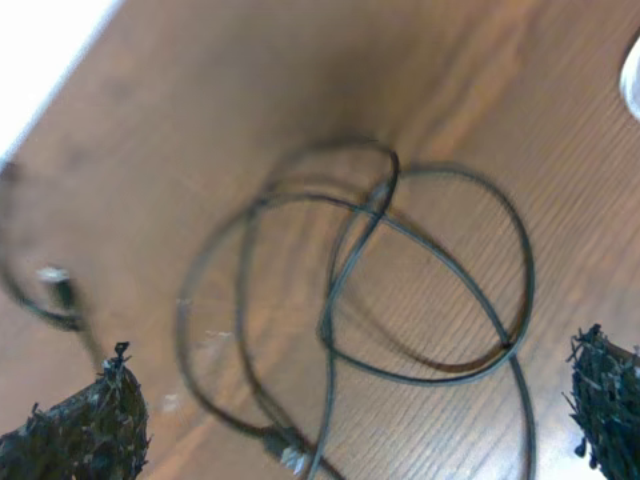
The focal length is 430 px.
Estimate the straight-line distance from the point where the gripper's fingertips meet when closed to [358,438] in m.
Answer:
0.225

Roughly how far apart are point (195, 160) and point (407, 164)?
176 mm

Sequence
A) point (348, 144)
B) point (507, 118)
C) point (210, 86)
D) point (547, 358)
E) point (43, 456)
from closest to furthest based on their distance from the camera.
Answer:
point (43, 456) → point (547, 358) → point (507, 118) → point (348, 144) → point (210, 86)

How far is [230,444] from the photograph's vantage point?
0.326 metres

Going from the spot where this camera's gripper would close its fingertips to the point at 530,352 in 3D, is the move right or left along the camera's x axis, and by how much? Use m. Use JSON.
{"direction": "right", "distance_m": 0.127}

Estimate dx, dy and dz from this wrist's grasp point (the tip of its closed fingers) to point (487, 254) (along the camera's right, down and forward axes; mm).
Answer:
(105, -25, 184)

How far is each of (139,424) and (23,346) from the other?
0.385 m

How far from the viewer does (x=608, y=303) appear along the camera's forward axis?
25.2cm

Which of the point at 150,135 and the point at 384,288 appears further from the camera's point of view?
the point at 150,135

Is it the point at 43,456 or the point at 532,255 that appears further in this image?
the point at 532,255

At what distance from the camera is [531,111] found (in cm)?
27.8

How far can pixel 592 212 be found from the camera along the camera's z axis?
0.259 meters

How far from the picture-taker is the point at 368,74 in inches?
12.58

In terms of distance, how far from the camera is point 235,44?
362mm

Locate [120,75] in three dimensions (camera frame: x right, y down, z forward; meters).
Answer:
(-0.181, -0.150, 0.400)

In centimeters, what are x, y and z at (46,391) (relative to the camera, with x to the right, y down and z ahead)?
(-24.0, 13.3, 39.0)

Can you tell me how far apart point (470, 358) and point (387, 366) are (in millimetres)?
55

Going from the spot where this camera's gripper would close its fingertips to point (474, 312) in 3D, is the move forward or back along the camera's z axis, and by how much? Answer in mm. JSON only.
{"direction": "forward", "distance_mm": 183}

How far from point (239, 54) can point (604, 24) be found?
10.54 inches

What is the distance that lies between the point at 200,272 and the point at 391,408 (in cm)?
17.8

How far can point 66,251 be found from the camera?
40.0 cm

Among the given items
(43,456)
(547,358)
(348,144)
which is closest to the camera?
(43,456)

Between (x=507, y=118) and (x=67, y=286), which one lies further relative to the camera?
(x=67, y=286)

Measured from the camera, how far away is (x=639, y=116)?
256 millimetres

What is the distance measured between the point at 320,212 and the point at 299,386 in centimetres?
12.7

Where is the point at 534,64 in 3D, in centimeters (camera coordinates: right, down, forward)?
(14.4, -11.8, 28.0)

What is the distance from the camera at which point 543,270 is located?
266 mm
